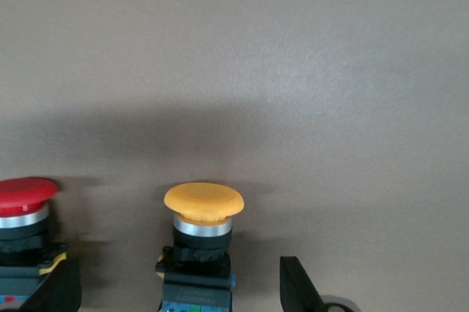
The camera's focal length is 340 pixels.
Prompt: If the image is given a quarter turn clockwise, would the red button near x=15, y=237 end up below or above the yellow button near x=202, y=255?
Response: Above.

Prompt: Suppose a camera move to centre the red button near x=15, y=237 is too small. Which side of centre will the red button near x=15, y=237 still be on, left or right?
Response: Left.

